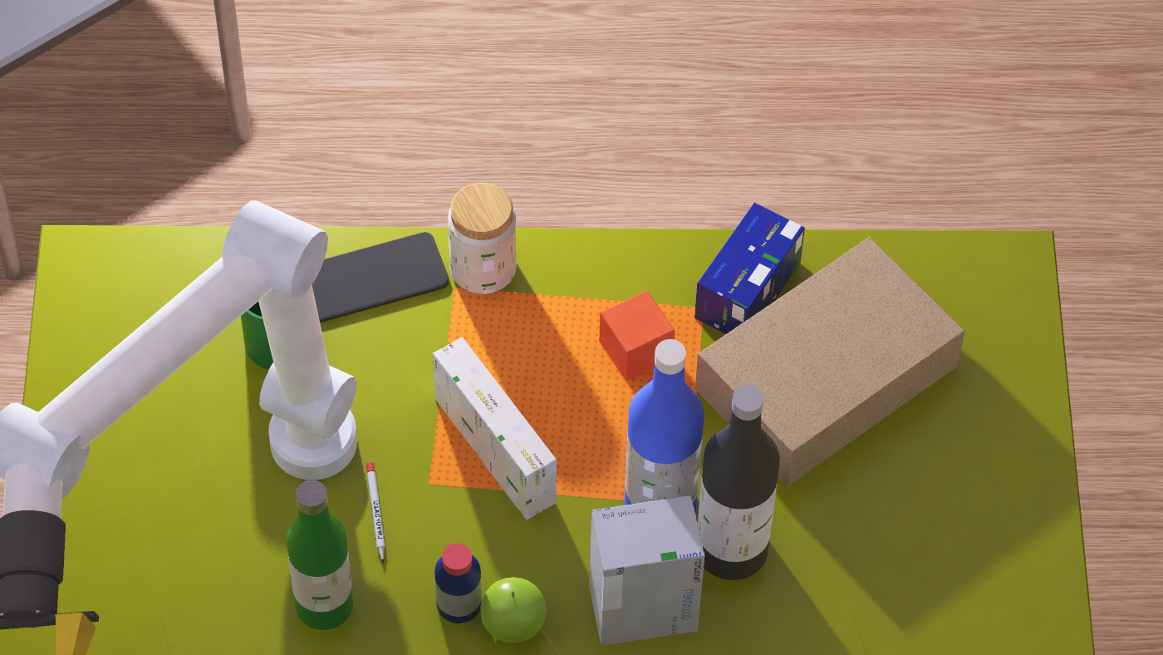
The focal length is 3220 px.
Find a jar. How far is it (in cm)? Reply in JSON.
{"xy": [482, 238], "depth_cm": 343.3}
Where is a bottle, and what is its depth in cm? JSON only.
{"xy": [319, 561], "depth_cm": 318.2}
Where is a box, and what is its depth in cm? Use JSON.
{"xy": [645, 570], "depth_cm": 317.3}
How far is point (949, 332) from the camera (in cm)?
341.9
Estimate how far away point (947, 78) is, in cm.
464.0
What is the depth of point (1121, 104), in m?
4.62
